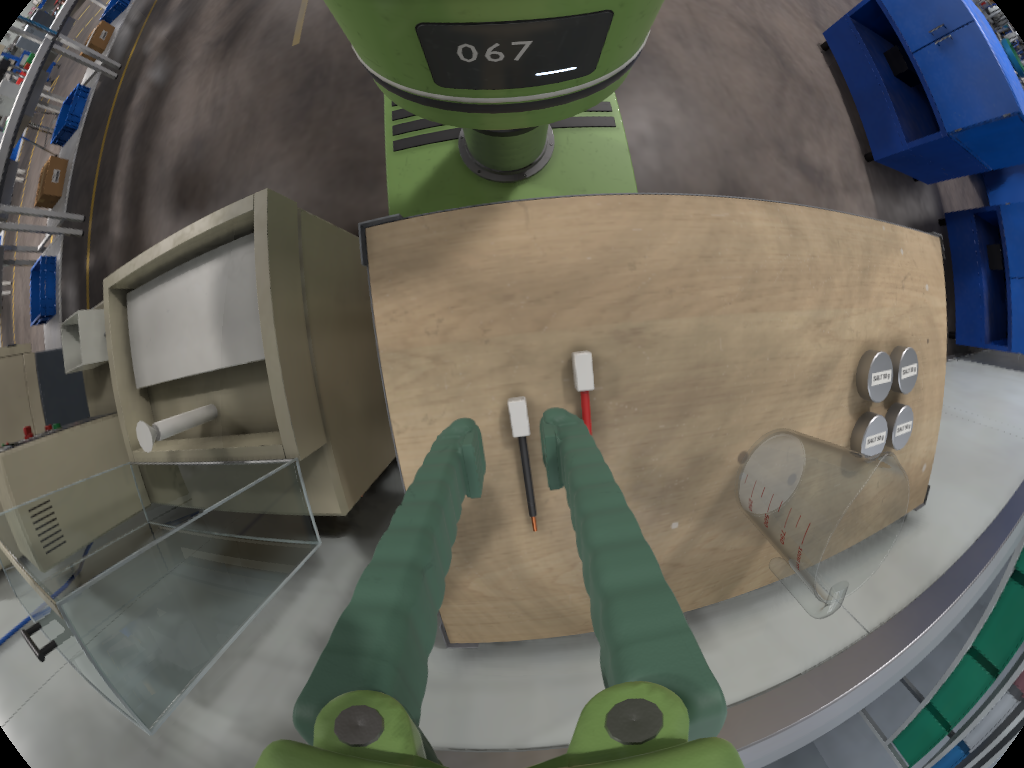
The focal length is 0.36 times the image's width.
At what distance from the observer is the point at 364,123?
3.608 feet

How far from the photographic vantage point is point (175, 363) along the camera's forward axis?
449 millimetres

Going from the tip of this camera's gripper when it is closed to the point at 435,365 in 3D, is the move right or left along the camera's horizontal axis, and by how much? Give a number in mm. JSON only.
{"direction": "left", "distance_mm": 63}

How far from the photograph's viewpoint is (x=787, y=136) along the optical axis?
106.7 cm

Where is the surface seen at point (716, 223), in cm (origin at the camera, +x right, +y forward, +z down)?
(18.2, 27.5, -14.3)

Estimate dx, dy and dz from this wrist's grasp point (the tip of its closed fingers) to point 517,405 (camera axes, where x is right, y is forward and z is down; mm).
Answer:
(4, 59, -23)

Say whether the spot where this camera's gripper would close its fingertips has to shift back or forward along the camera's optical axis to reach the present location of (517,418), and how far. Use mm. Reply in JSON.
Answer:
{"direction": "forward", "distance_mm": 61}

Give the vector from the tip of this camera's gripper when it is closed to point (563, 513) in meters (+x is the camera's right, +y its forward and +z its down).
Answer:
(0.046, 0.089, 0.078)

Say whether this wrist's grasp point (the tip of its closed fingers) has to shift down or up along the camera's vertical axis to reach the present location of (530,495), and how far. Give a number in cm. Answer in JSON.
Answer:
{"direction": "down", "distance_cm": 5.6}

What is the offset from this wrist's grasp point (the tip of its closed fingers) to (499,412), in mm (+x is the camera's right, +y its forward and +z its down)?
(-10, 74, -16)

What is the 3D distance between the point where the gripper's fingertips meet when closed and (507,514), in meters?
0.119

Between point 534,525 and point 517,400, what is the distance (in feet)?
0.388

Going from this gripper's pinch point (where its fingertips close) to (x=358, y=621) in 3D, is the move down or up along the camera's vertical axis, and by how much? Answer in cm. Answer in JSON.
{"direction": "down", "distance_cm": 1.8}

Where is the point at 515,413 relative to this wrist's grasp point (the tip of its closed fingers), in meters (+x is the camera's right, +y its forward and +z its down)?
(0.003, 0.060, -0.016)

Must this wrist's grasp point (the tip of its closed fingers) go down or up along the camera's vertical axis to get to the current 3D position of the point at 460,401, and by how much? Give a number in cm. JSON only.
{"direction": "up", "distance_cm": 2.5}

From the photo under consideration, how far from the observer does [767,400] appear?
0.301 meters

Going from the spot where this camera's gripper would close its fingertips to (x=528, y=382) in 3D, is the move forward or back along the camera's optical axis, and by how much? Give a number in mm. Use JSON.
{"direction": "forward", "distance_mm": 70}

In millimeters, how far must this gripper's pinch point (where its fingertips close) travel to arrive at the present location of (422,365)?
114

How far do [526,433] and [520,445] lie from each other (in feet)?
0.044
